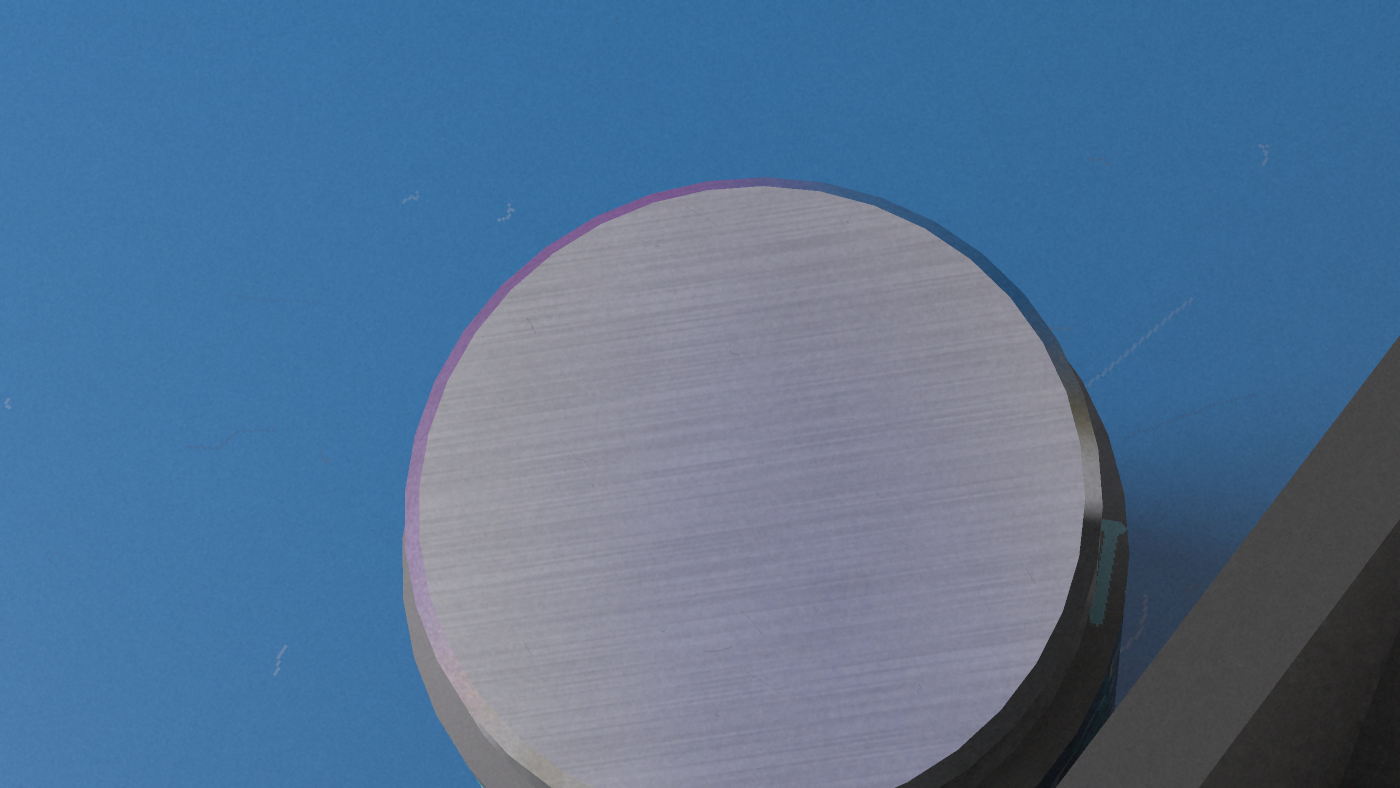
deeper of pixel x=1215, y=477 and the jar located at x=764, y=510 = pixel x=1215, y=477
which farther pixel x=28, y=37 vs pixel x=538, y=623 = pixel x=28, y=37
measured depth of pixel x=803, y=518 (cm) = 38
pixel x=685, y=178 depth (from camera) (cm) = 53
